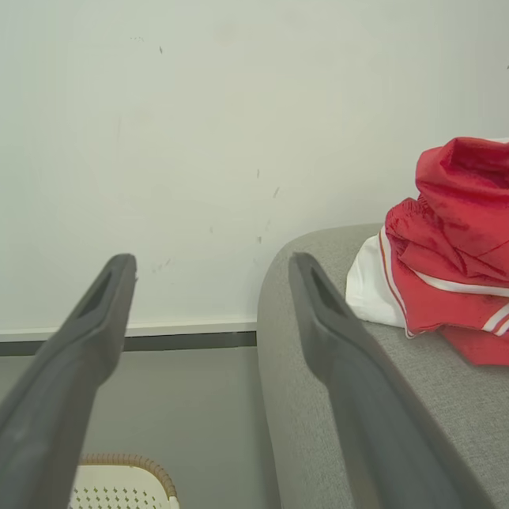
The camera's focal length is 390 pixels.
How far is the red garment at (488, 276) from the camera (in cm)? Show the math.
True size ≈ 17.1 cm
Opposite edges: (485, 364), (494, 142)
Size in the image = sqrt((494 - 485)^2 + (364 - 142)^2) = 222 px
Distance from the camera = focal length * true size / size in the image = 390 * 17.1 / 222 = 30.0 cm
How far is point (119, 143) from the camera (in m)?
0.66
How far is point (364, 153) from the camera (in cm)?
66.6
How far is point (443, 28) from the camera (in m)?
0.58
